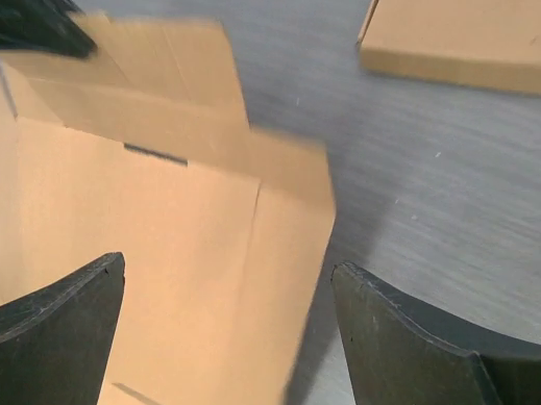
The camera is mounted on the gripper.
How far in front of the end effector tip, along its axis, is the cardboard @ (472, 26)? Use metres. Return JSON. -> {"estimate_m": 0.280}
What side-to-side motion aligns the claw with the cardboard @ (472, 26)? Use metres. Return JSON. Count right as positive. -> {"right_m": 0.214}
